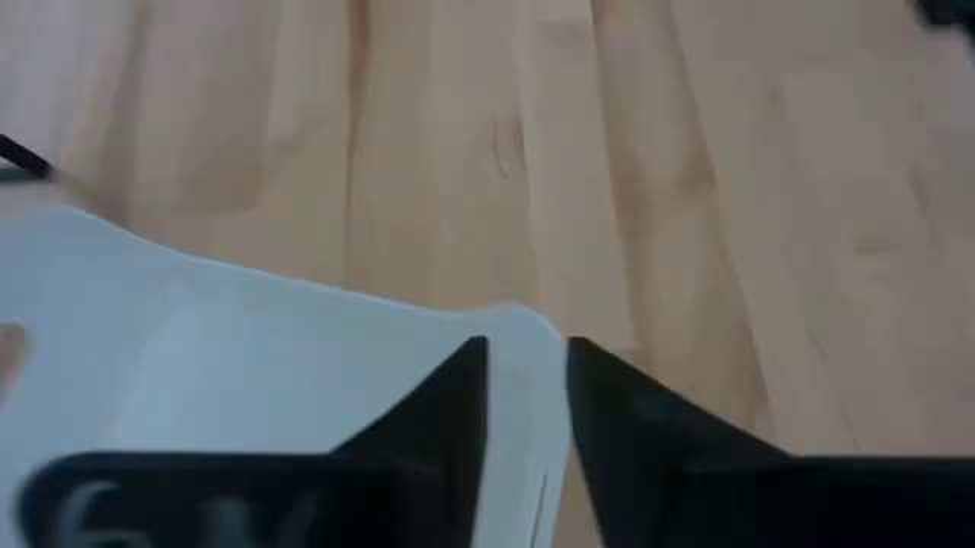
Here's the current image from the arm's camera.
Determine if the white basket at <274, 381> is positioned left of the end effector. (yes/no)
Yes

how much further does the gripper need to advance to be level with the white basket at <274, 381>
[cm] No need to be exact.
9 cm or so.

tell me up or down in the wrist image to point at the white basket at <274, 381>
The answer is down.

